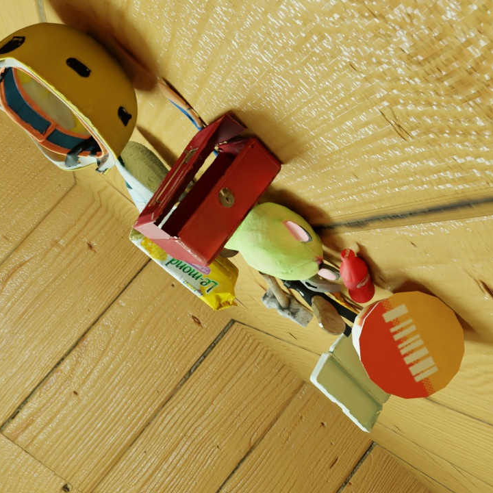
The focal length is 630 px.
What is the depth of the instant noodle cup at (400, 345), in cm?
79.0
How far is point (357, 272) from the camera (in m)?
0.806
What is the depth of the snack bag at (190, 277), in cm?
123.7
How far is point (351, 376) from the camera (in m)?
1.215
